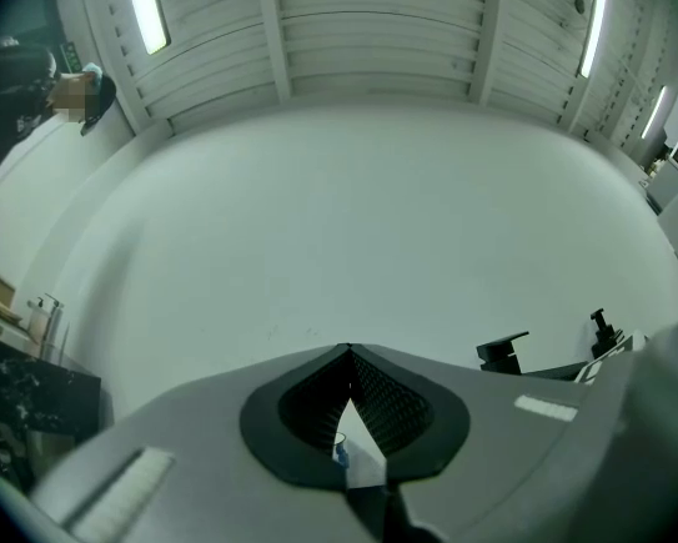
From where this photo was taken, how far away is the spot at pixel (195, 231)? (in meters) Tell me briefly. Maybe 0.463 metres.
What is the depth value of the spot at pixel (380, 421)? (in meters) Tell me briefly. Around 0.080 metres.
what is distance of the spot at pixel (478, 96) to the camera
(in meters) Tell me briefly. Maybe 1.119 metres.
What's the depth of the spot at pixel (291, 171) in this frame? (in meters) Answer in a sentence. The depth is 0.566 metres.
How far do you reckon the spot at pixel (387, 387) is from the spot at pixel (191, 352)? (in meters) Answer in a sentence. That's roughly 0.391 metres.
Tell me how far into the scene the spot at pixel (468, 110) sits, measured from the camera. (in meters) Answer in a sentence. Its depth is about 0.962 metres.
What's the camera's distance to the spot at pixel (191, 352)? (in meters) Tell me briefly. Roughly 0.300 metres.
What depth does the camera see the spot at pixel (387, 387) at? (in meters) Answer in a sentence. It's 0.073 metres away.
